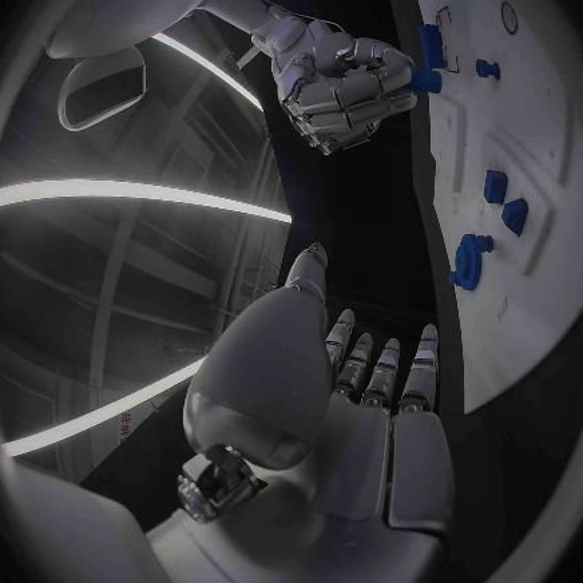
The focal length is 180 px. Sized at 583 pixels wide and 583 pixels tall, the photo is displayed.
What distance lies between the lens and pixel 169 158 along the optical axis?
169.9cm

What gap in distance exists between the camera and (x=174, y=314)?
211.1 centimetres

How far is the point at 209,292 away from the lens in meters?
2.126

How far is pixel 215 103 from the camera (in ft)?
6.458

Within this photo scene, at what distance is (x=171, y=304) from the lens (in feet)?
6.786

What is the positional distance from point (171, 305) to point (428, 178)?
8.552 feet

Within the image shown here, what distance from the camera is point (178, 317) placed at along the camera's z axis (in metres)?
2.162

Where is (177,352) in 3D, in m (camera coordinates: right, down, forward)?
(-1.654, 0.718, 2.277)

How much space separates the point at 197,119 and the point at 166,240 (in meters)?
1.403

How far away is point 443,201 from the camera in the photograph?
0.857ft

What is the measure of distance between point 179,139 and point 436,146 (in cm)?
264.2

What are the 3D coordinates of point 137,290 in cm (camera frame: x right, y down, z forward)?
(-183.7, 1.4, 169.8)

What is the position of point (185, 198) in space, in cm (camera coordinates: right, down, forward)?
(-88.2, -60.6, 127.0)

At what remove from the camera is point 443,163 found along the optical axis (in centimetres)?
20.9

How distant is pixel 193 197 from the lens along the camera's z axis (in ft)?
4.340
